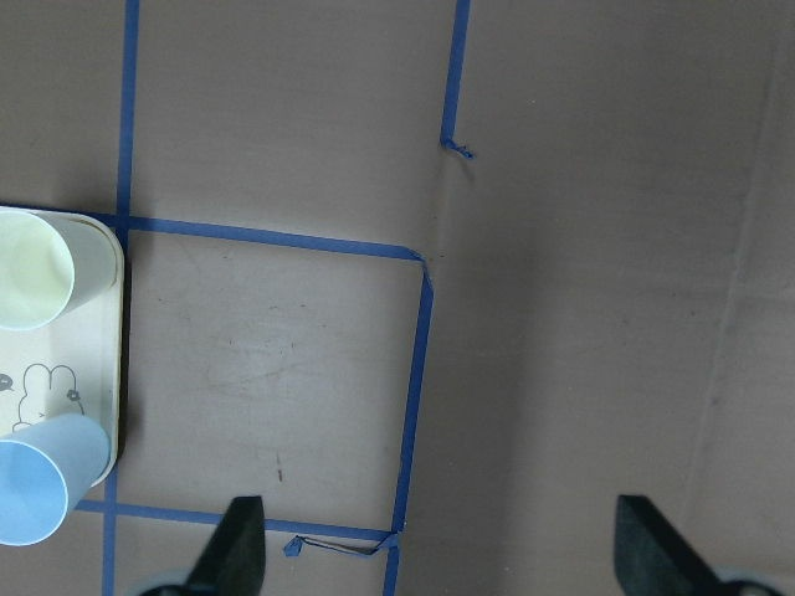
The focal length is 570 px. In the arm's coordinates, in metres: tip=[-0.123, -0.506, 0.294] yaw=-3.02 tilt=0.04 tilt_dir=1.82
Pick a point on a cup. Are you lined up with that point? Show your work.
Cup: pixel (54, 458)
Spot straight below the gripper: (414, 317)
Error right in the image ≈ -0.254 m
Error up in the image ≈ -0.085 m
Image right, in the arm's axes = (cos(yaw), sin(yaw)) = (cos(-3.02), sin(-3.02)) = (-0.993, -0.121)
Image up, in the arm's axes = (-sin(yaw), cos(yaw)) = (0.121, -0.993)
Move = error right × image right + error up × image up = -0.254 × (-0.993, -0.121) + (-0.085) × (0.121, -0.993) = (0.242, 0.115) m
Goal = tip + move = (-0.123, -0.506) + (0.242, 0.115) = (0.119, -0.391) m
Length of the move = √(0.242² + 0.115²) = 0.268 m
Lined up (within 0.02 m)? 0.268 ≥ 0.02, so no
